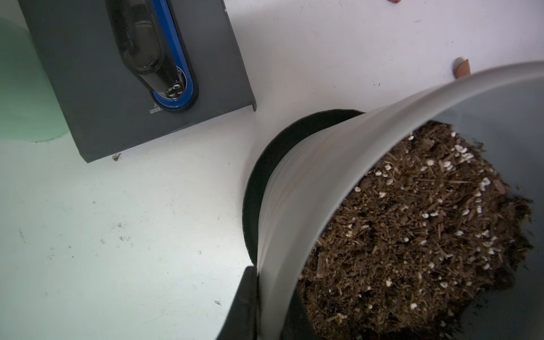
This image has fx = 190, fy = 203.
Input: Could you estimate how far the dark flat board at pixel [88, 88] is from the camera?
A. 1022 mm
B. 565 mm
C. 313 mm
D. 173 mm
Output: D
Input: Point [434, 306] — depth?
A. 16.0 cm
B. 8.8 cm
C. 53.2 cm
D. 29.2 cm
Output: A
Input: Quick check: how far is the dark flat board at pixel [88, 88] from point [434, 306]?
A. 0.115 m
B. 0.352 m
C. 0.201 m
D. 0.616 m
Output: B
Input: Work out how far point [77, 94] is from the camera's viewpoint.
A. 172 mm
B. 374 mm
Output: A
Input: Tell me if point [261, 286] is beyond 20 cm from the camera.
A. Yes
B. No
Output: B
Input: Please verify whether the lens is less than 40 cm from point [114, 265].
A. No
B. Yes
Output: B
